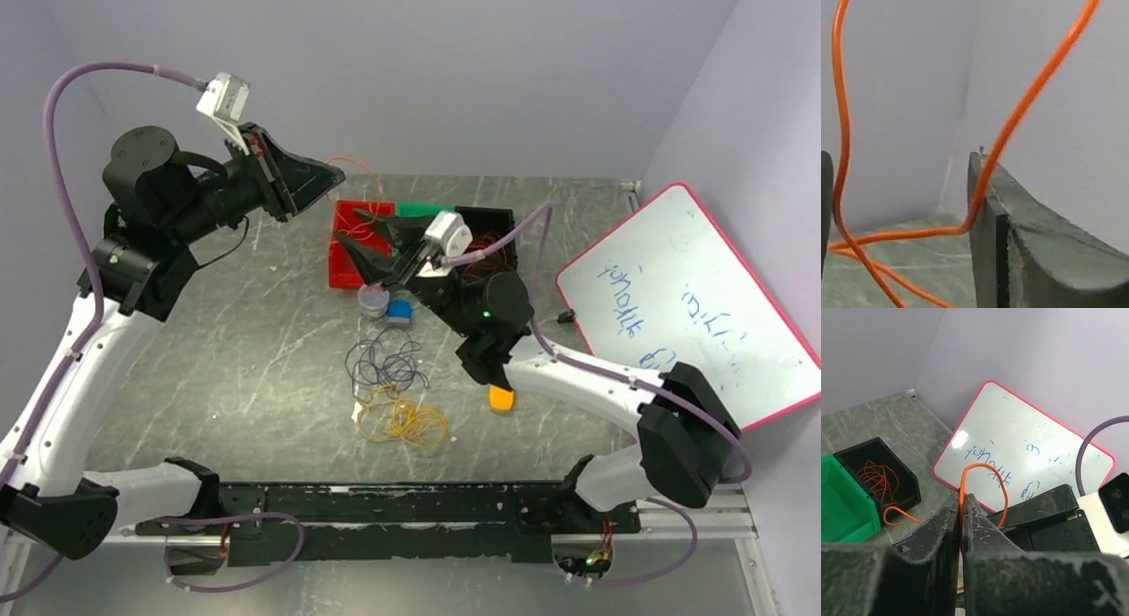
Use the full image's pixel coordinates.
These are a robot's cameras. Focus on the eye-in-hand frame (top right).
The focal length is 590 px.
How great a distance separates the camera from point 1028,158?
818mm

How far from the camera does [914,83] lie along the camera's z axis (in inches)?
32.84

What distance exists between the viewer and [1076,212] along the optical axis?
76.5 cm

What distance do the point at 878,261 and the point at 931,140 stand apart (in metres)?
0.205

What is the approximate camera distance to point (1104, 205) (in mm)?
731

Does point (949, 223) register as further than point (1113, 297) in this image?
Yes

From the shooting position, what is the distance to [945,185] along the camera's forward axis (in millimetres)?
958

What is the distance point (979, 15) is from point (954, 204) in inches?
11.76

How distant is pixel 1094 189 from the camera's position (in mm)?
737

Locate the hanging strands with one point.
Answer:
(840,71)

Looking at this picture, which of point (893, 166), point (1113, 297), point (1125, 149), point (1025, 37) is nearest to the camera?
point (1113, 297)

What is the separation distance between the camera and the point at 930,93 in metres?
0.863

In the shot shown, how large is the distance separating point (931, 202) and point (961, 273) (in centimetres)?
17.9

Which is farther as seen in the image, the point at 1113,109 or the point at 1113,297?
the point at 1113,109

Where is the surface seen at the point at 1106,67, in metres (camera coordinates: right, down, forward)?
(0.153, -0.103, 0.702)

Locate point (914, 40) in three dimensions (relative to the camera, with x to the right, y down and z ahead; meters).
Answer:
(-0.086, -0.158, 0.803)

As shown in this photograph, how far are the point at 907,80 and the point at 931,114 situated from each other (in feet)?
0.254

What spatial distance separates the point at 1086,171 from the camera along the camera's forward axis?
743 millimetres
